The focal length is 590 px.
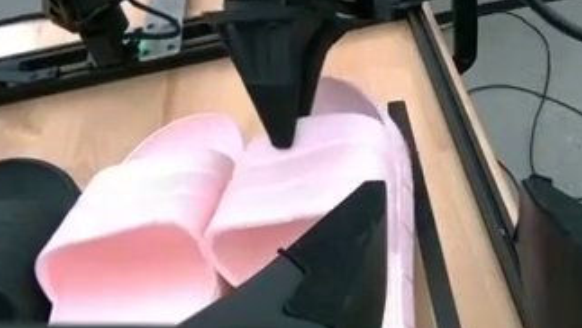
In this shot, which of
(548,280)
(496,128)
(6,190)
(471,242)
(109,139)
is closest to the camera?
(548,280)

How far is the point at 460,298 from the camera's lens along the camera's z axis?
471 mm

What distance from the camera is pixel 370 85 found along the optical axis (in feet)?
2.149

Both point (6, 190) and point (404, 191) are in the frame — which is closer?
point (404, 191)

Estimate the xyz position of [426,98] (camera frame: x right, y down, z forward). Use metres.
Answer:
(0.147, -0.071, 0.622)

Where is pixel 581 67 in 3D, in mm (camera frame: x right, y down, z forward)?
(912, -299, 1708)

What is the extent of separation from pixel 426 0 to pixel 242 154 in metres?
0.449

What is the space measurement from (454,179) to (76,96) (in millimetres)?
472

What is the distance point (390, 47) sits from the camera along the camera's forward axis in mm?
689

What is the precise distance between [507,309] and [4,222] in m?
0.351

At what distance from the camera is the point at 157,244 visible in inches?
12.81

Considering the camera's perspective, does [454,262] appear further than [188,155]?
Yes

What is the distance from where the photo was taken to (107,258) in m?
0.334

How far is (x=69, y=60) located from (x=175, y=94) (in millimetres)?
160

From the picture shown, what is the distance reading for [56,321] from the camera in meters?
0.342

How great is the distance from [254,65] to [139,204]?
0.094 metres

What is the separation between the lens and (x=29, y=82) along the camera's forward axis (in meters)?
0.759

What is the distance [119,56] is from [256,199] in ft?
1.626

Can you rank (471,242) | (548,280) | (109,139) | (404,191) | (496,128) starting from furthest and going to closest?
(496,128) > (109,139) > (471,242) > (404,191) > (548,280)

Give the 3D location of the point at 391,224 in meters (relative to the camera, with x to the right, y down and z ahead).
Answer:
(0.053, 0.031, 0.305)

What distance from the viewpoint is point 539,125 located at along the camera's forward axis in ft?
5.264

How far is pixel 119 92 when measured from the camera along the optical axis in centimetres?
74.4

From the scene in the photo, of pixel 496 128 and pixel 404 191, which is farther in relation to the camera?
pixel 496 128
